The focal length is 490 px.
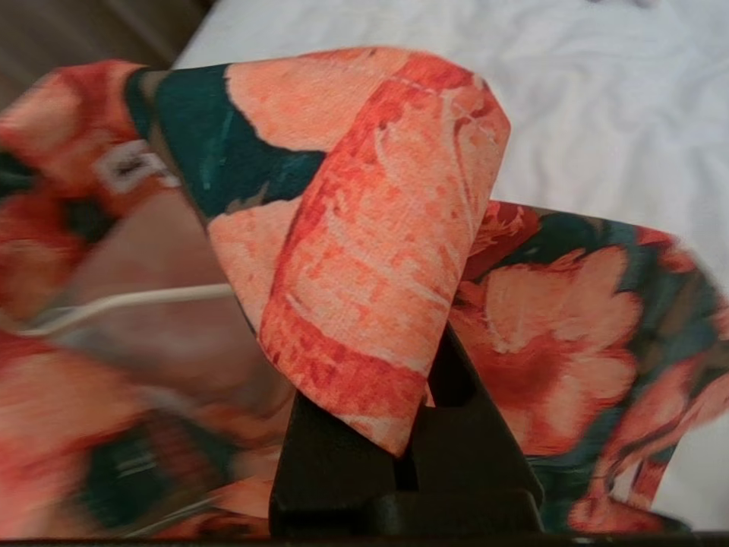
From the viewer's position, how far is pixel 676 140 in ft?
1.338

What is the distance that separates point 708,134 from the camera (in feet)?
1.303

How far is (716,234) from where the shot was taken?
378 mm

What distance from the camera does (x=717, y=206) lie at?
382 millimetres

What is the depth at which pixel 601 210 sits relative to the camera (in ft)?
1.386

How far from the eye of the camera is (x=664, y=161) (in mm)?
408

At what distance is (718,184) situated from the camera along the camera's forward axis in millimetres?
385

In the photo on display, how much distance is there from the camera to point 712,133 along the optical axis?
39.6 centimetres
